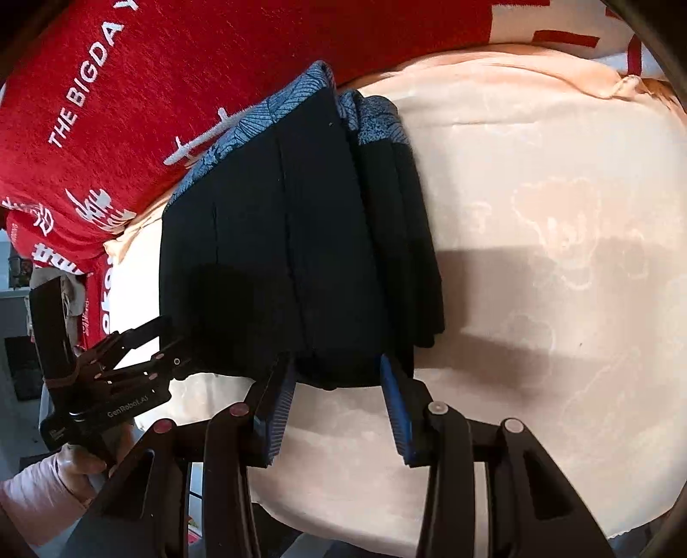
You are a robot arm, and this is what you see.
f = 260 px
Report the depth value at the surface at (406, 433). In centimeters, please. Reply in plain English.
The surface at (406, 433) appears at a camera distance of 7.3 centimeters.

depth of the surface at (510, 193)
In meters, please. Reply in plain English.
The z-distance from the camera to the surface at (510, 193) is 0.141 meters.

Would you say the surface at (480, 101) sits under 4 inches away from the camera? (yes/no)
No.

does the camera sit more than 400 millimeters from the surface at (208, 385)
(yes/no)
No.

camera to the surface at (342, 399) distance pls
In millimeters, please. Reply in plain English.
Relative to the camera, the surface at (342, 399) sits at a depth of 198 millimeters.

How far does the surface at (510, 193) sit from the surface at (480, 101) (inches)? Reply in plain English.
The distance from the surface at (480, 101) to the surface at (510, 193) is 3.3 inches.

